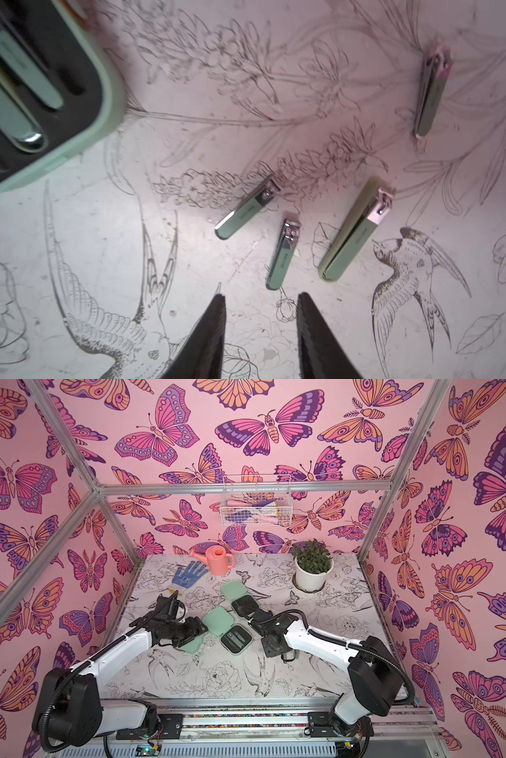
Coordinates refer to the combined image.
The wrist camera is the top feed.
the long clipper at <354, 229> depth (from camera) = 0.159 m
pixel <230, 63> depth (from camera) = 0.135 m
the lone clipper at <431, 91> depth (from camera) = 0.143 m
